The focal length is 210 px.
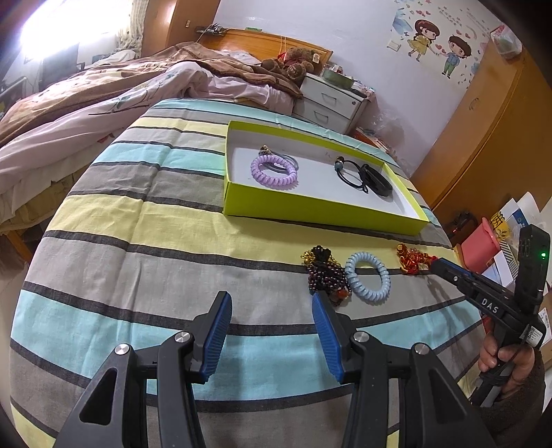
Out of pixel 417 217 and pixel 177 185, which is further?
pixel 417 217

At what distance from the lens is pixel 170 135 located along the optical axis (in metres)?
0.238

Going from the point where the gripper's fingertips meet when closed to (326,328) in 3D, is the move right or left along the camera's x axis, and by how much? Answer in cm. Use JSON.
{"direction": "right", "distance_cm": 2.4}

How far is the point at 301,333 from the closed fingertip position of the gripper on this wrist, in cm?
3.7

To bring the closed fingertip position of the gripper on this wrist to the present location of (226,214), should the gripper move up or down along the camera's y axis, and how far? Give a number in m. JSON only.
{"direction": "up", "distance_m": 0.058}

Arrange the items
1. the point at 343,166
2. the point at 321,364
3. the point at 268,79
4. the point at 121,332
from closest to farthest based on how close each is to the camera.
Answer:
the point at 121,332 < the point at 321,364 < the point at 343,166 < the point at 268,79

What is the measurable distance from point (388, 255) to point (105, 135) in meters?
0.708

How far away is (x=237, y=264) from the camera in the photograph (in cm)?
15.7

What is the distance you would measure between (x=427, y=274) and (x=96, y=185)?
0.405 metres

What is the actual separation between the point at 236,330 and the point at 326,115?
1.383m

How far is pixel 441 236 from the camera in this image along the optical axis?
312 millimetres

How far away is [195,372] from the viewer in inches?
2.44

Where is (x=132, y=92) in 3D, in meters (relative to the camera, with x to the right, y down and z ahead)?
(-0.422, -0.444, 0.407)

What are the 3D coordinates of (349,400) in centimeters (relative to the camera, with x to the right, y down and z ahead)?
(5.3, 11.3, 11.2)

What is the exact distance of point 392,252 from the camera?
229mm

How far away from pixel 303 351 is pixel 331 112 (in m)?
1.369

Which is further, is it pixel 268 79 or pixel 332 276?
pixel 268 79

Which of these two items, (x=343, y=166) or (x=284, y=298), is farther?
(x=343, y=166)

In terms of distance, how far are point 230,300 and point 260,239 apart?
0.071m

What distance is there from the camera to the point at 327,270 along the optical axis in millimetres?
159

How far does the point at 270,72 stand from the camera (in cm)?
106.6

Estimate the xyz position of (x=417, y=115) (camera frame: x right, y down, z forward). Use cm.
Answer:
(111.7, -97.8, 114.8)

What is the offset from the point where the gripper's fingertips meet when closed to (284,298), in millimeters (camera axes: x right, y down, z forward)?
(8, 8, 21)

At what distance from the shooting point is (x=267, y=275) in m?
0.160

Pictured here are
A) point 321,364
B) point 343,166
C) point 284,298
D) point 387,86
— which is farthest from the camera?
point 387,86

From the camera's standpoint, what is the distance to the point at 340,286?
0.162 meters

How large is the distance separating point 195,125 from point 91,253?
25.0 cm
